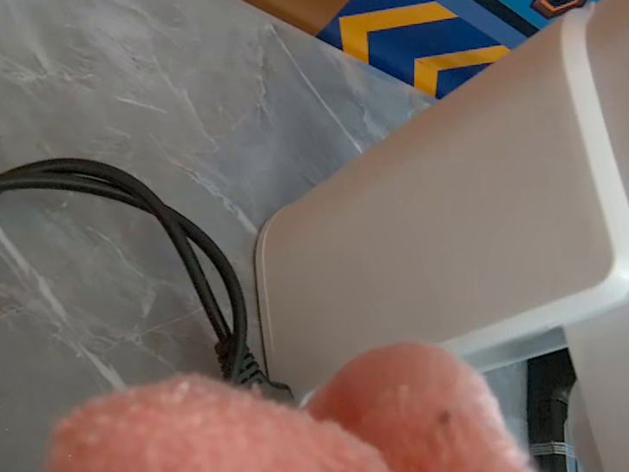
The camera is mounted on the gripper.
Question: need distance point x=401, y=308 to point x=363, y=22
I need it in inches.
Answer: 11.2 in

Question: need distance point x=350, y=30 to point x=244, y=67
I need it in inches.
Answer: 4.9 in

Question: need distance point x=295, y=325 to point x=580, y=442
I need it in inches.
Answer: 5.6 in

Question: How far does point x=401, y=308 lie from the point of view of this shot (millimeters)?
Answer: 245 mm

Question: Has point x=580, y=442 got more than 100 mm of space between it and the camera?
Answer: yes

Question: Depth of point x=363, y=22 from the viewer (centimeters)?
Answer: 46.7 cm

